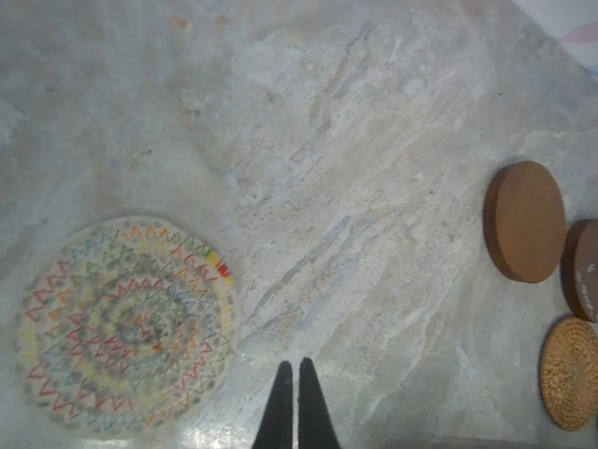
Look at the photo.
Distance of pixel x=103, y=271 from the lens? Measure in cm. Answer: 12.6cm.
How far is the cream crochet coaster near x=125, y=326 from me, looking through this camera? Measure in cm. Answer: 12.7cm.
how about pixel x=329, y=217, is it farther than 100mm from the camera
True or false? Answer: True.
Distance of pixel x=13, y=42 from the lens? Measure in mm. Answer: 121mm.
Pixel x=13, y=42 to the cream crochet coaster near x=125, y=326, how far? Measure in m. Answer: 0.142m.
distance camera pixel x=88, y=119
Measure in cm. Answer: 13.0cm.
